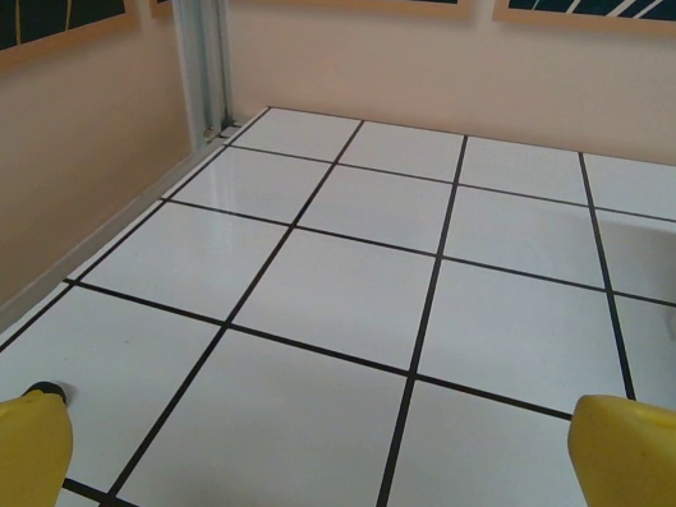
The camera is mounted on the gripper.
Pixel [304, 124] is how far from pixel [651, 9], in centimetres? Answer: Approximately 29.6 cm.
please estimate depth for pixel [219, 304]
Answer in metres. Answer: Close to 0.281 m.
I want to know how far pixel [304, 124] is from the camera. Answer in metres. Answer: Close to 0.486 m.
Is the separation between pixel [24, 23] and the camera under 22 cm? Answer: No
